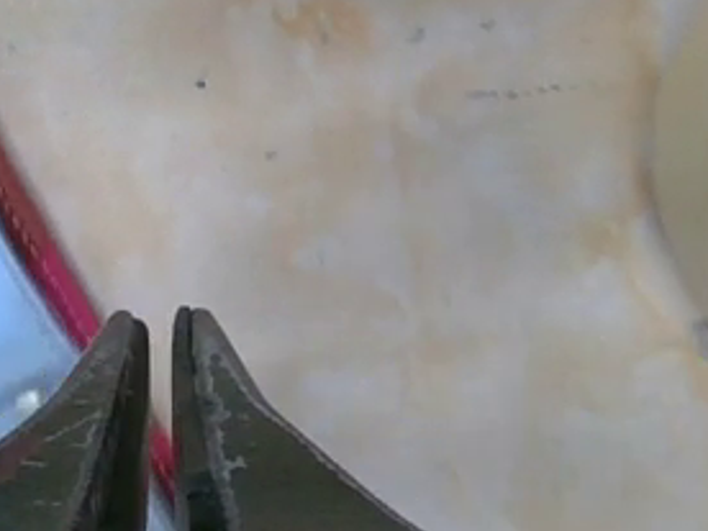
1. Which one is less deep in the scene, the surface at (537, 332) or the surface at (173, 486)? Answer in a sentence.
The surface at (173, 486) is in front.
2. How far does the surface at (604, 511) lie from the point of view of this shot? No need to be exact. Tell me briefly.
Approximately 21 centimetres.
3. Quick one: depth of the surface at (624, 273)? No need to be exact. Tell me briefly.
Roughly 20 centimetres from the viewpoint.
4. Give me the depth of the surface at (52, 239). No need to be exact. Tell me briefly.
18 centimetres, roughly.
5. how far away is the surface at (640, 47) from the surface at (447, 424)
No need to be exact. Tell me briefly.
Best guess: 7 centimetres.
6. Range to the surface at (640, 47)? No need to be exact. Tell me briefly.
About 19 centimetres from the camera.
